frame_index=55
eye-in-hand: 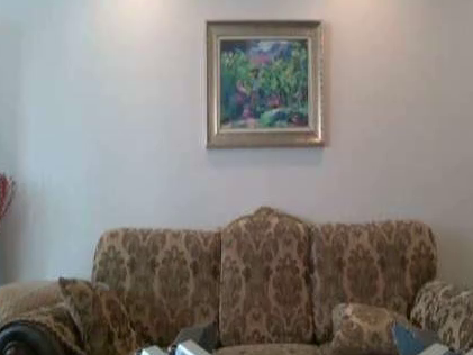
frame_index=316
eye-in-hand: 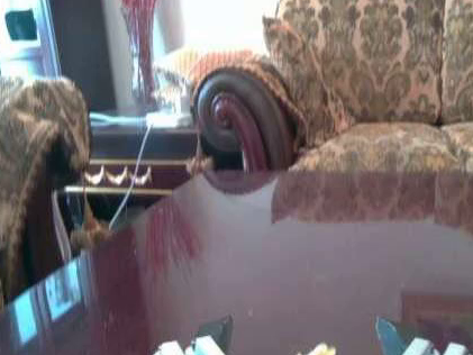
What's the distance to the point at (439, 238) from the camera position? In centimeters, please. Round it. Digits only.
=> 42
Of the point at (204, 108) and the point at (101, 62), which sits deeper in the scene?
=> point at (101, 62)
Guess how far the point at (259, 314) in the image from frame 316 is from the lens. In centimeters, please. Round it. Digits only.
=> 32
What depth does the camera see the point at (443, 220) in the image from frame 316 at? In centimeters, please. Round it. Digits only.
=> 46
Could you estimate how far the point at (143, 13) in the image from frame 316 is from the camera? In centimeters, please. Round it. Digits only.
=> 212
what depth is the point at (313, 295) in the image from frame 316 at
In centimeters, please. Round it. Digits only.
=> 34
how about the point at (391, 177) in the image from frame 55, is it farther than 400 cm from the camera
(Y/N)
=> N
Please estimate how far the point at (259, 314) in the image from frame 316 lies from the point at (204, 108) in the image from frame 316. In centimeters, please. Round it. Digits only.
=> 100
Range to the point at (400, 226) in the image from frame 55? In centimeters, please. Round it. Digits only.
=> 210
